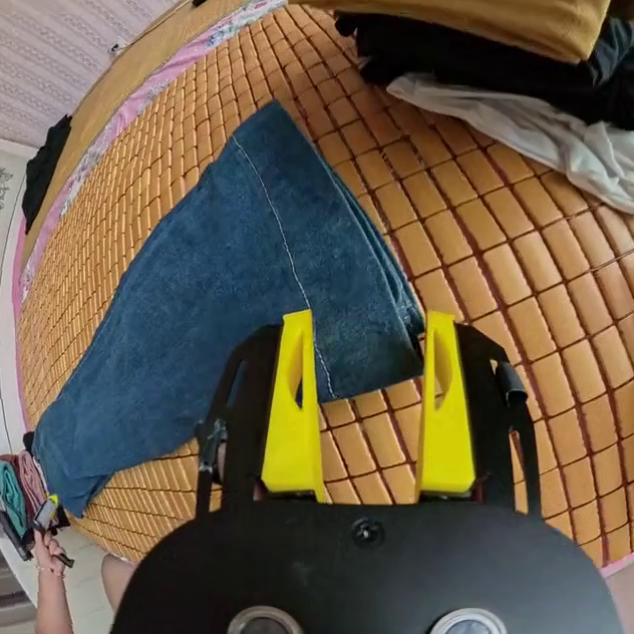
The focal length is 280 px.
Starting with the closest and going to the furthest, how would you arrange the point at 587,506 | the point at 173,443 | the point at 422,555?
the point at 422,555, the point at 587,506, the point at 173,443

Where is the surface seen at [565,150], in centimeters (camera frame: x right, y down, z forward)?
(16.3, -11.5, 12.0)

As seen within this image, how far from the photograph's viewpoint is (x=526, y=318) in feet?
0.453

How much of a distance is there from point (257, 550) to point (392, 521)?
27 millimetres

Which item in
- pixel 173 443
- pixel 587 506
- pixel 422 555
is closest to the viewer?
pixel 422 555

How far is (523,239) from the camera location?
141 mm

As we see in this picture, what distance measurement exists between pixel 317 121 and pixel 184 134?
22.0 cm

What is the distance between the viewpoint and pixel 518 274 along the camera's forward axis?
0.142 meters

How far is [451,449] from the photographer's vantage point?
0.196ft

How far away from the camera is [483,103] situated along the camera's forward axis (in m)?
0.148

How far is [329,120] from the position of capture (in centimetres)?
21.8

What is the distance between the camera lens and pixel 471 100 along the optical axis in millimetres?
152

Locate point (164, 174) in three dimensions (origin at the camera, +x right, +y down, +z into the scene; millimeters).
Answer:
(-212, -185, 324)

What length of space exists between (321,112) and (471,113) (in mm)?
136

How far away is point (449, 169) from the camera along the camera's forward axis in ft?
0.549

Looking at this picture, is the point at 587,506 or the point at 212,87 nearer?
the point at 587,506

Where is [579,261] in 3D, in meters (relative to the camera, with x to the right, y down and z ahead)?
(0.162, -0.035, 0.123)

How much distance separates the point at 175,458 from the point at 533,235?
38.1 cm

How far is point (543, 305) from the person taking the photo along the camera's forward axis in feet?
0.438

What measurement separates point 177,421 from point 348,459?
0.178 metres

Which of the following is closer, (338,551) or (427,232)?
(338,551)

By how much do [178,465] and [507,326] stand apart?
13.04 inches

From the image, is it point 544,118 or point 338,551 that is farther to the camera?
point 544,118
